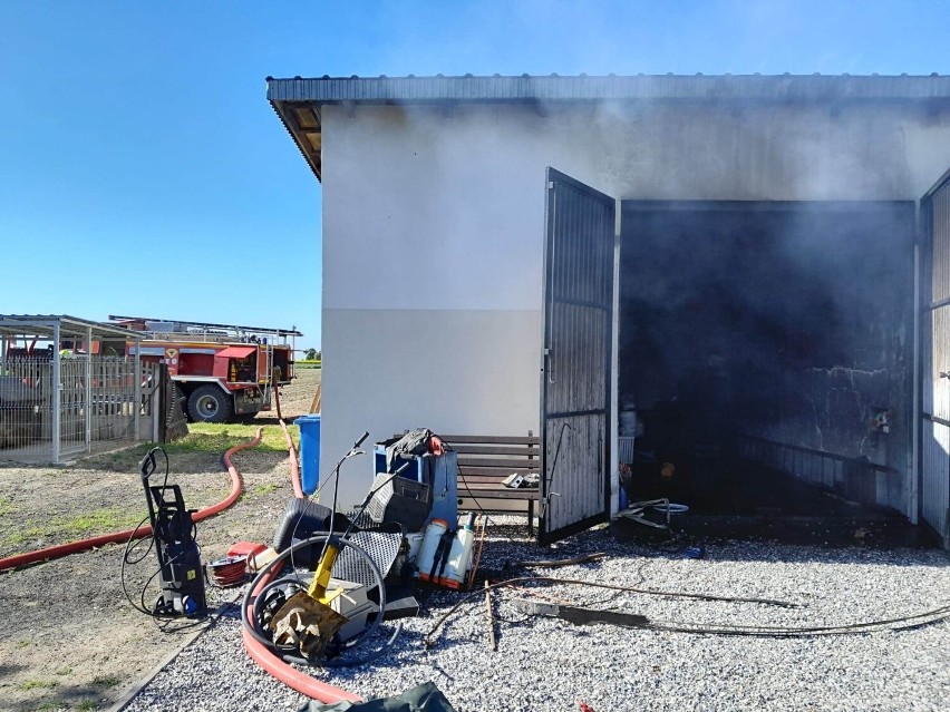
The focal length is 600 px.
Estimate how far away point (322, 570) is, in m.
3.143
